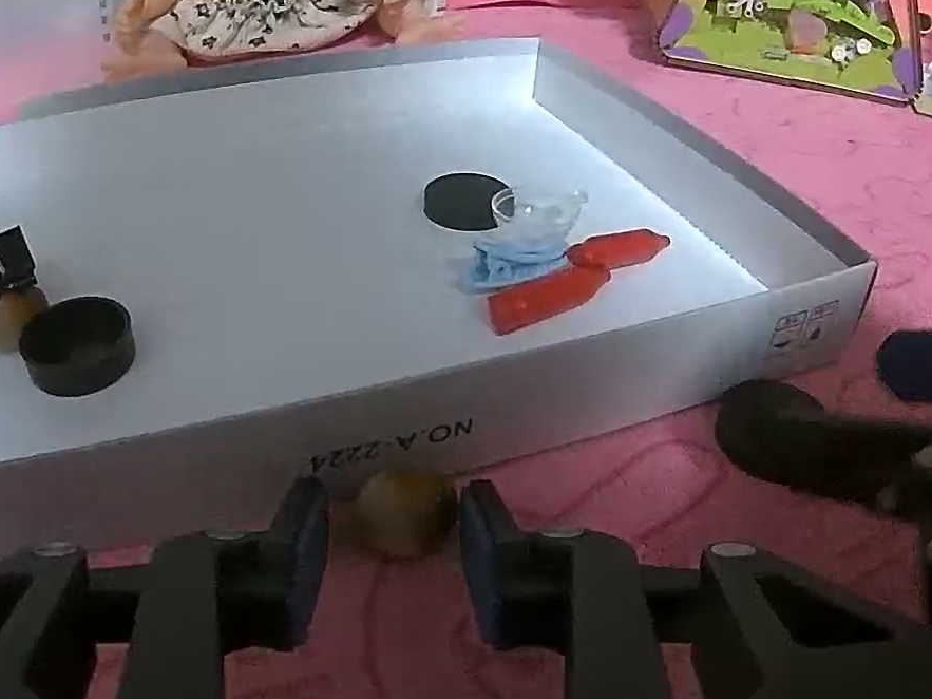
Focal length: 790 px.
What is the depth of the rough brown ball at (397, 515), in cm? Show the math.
Real size: about 2.0 cm
Endpoints: (390, 559), (405, 467)
Apparent size = sqrt((405 - 390)^2 + (559 - 467)^2) = 93 px
Depth = focal length * real size / apparent size = 790 * 2.0 / 93 = 17.0 cm
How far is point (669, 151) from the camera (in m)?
0.296
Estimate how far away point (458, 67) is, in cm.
37.1
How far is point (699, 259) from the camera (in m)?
0.268
